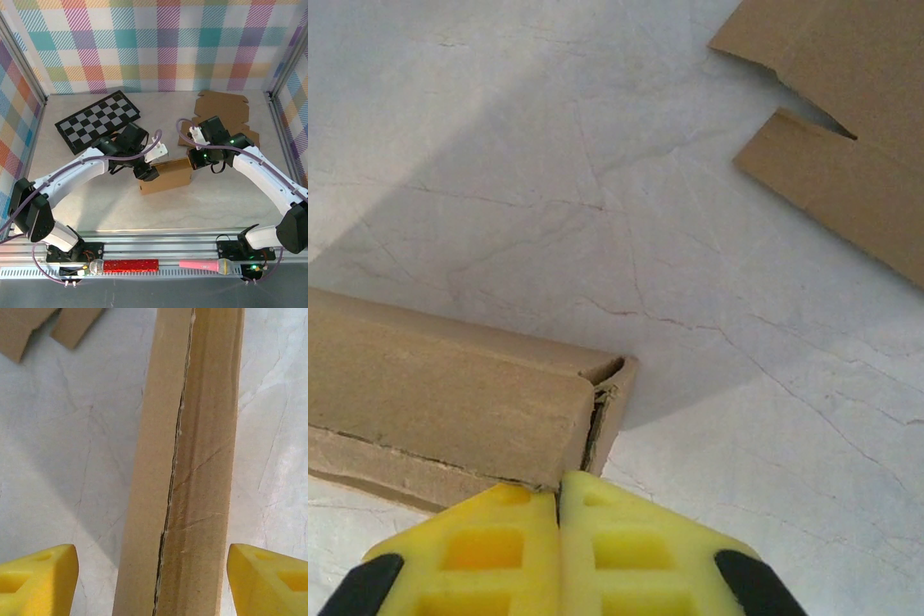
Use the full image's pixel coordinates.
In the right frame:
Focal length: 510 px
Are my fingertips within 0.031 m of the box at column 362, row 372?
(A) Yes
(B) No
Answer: B
